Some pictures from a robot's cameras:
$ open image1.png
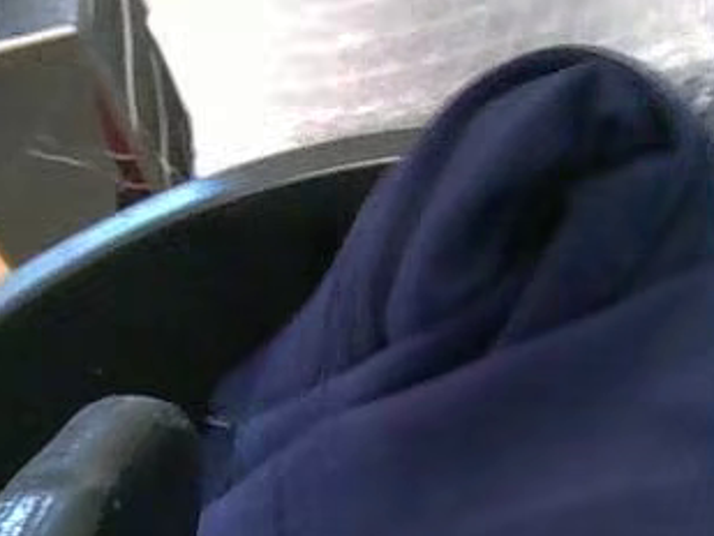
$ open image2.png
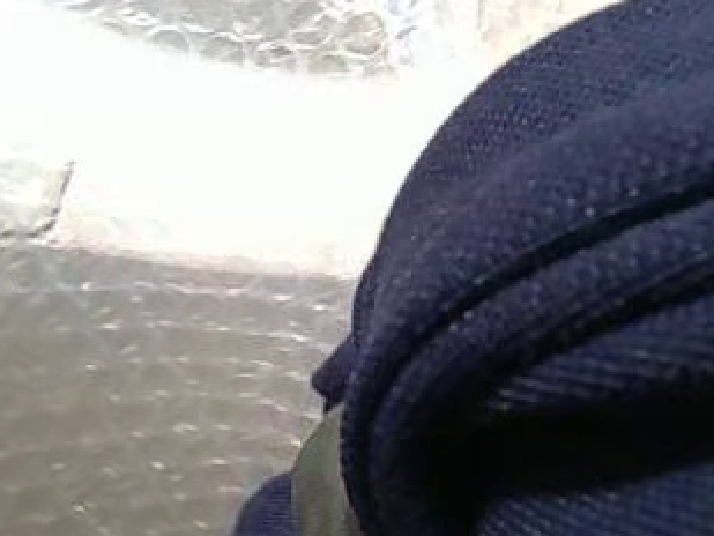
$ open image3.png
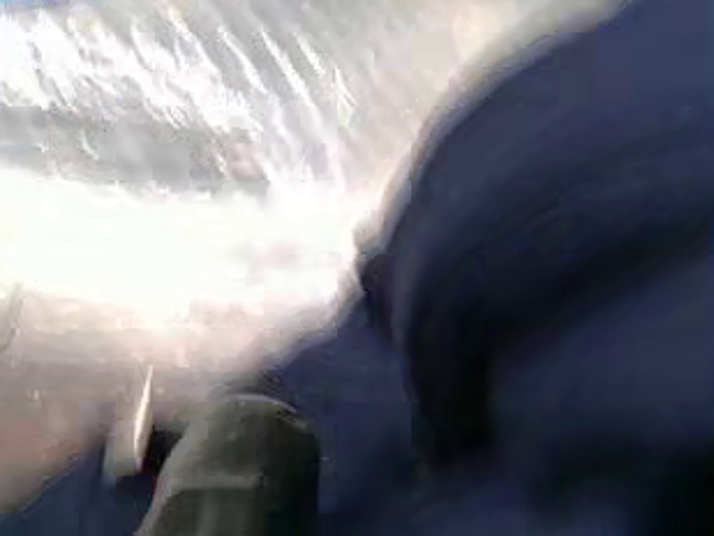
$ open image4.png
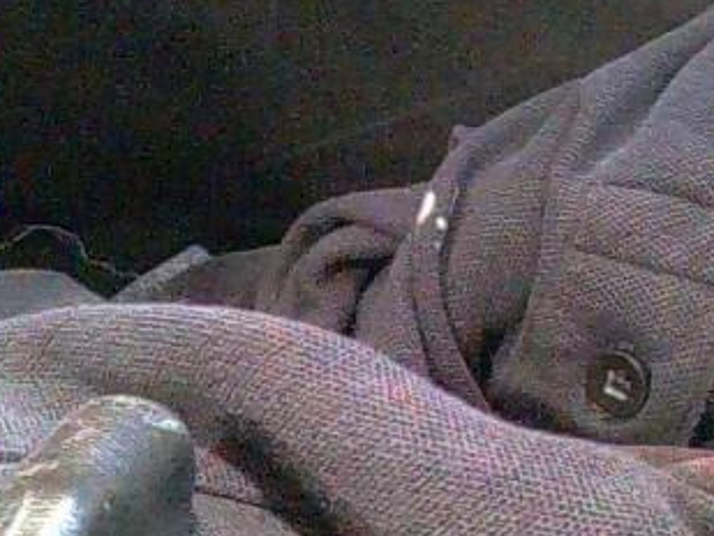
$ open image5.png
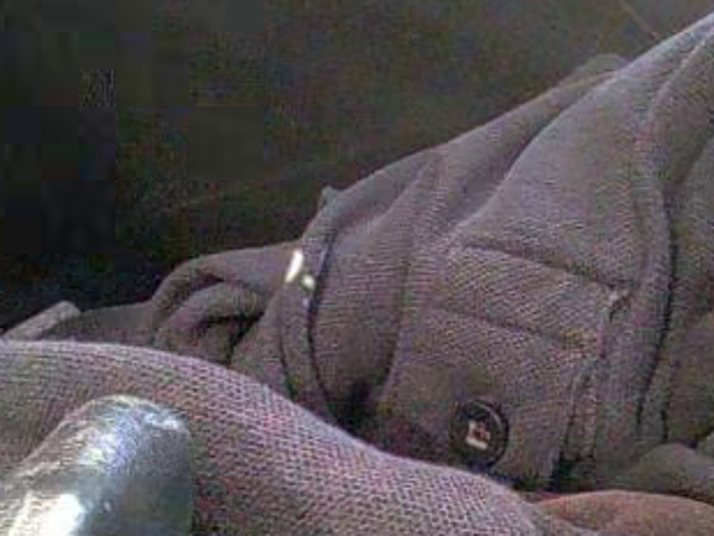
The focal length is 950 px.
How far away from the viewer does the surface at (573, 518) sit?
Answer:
Approx. 124 mm
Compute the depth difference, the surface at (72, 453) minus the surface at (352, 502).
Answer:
Approx. -24 mm
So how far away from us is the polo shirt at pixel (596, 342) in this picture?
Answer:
Approx. 149 mm
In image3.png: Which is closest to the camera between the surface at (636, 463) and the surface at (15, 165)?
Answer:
The surface at (636, 463)
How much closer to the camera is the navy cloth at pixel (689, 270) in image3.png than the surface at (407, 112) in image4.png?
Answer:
175 mm
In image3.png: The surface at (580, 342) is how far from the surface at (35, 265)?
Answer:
Approx. 159 mm
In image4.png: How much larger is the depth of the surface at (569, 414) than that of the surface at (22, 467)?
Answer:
Approx. 61 mm
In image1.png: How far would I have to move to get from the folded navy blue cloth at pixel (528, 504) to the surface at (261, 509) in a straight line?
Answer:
Approx. 54 mm
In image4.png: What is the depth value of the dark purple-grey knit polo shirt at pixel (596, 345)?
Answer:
Approx. 142 mm
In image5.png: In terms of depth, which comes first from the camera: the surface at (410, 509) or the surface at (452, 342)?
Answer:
The surface at (410, 509)
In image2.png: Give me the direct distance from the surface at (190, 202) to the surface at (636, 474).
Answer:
Approx. 143 mm
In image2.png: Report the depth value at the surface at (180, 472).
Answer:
Approx. 198 mm
